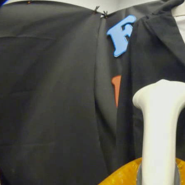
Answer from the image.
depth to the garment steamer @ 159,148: 0.10m.
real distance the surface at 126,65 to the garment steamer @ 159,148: 0.32m.
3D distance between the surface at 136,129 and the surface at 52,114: 0.60m.
